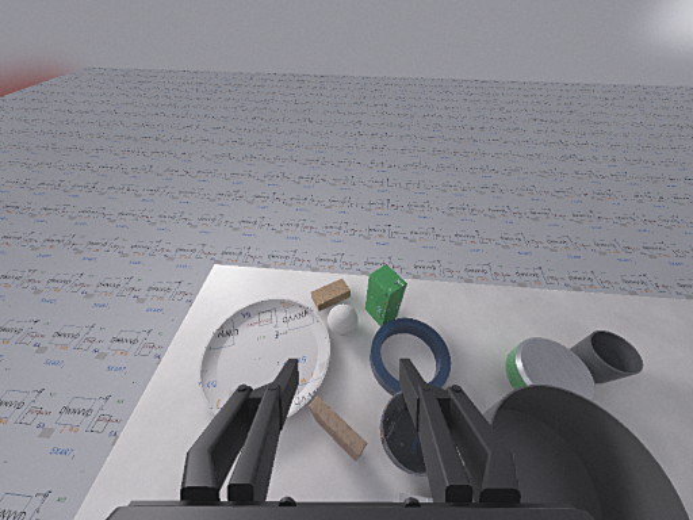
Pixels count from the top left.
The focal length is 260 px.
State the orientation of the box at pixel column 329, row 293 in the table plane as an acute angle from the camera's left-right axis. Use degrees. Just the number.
29
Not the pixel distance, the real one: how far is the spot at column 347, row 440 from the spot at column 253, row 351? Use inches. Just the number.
7.1
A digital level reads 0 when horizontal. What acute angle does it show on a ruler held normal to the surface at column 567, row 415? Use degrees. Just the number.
5
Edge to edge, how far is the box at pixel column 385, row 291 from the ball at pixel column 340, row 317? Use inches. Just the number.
0.9
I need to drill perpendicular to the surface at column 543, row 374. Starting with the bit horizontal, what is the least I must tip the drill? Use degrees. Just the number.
90
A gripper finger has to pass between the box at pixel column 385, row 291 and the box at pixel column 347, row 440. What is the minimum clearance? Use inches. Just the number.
5.2
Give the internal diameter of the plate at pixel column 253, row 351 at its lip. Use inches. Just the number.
6.3
